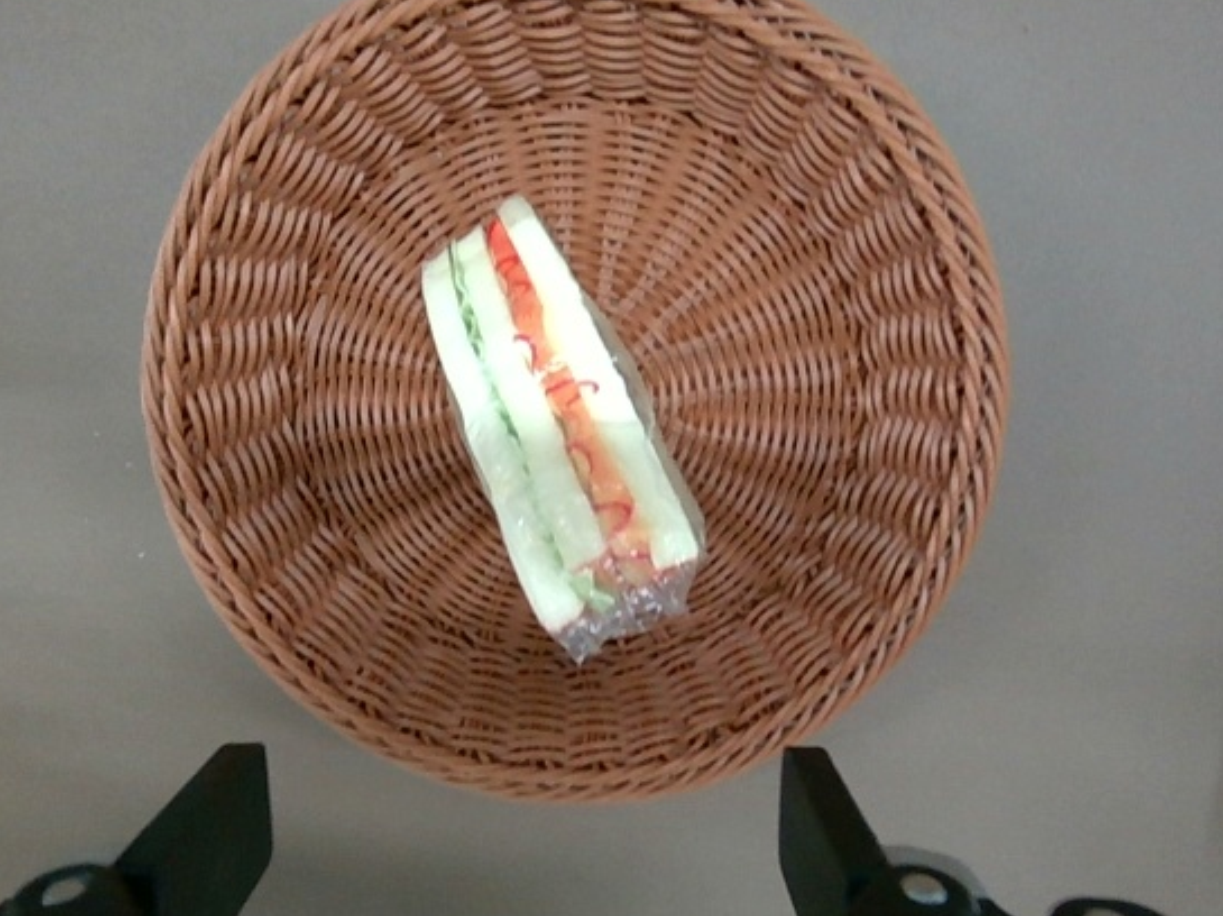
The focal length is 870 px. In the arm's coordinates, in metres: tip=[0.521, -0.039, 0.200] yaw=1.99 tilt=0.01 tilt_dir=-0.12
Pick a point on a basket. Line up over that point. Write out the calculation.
Basket: pixel (301, 607)
Where the gripper would land: (550, 636)
Gap right in the image ≈ -0.098 m
Gap up in the image ≈ -0.022 m (measured parallel to the ground, though from here the point appears above the landing spot)
Image right, in the arm's axes = (cos(yaw), sin(yaw)) = (cos(1.99), sin(1.99)) = (-0.407, 0.913)
Image up, in the arm's axes = (-sin(yaw), cos(yaw)) = (-0.913, -0.407)
Move = gap right × image right + gap up × image up = -0.098 × (-0.407, 0.913) + (-0.022) × (-0.913, -0.407) = (0.060, -0.081) m
Goal = tip + move = (0.521, -0.039) + (0.060, -0.081) = (0.581, -0.120) m
Distance to move = √(0.060² + (-0.081)²) = 0.101 m
Lined up already (within 0.02 m)? 0.101 ≥ 0.02, so no
